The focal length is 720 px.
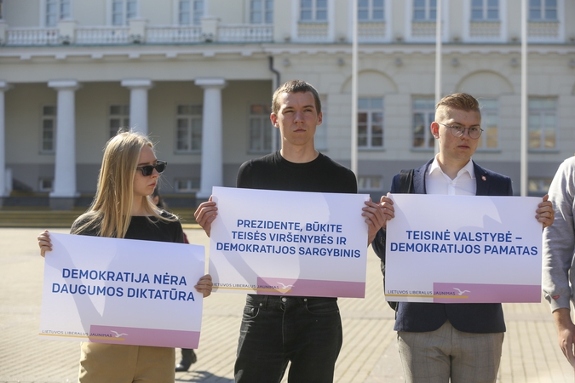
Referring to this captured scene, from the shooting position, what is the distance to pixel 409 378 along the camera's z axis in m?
3.73

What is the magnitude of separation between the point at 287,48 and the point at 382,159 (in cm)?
644

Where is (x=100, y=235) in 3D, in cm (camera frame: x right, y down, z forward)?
(-102, 24, 394)

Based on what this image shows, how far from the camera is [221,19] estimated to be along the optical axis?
1396 inches

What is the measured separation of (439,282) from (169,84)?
3309 centimetres

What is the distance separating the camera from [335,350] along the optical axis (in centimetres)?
385

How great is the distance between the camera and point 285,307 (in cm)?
386

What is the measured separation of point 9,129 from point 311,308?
36.6 m

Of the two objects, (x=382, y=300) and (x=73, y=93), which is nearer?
(x=382, y=300)

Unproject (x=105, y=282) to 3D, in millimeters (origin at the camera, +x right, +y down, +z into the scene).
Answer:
(-1001, 498, 3953)

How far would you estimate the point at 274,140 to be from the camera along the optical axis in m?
32.3

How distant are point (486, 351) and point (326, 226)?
1.08m

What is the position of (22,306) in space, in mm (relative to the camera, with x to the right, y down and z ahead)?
(-4082, 1778, 11086)

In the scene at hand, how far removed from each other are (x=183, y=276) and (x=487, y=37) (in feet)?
97.1

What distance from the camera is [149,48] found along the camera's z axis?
32.6m

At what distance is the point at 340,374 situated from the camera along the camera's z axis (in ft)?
23.5

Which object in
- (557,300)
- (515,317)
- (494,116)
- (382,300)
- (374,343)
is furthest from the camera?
(494,116)

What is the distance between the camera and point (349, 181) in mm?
4094

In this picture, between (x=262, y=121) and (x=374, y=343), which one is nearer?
(x=374, y=343)

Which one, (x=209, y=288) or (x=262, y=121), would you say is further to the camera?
(x=262, y=121)

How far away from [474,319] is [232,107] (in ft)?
106

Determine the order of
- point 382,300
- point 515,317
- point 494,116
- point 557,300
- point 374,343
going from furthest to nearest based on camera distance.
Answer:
1. point 494,116
2. point 382,300
3. point 515,317
4. point 374,343
5. point 557,300

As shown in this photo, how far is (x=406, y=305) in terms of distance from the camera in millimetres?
3863
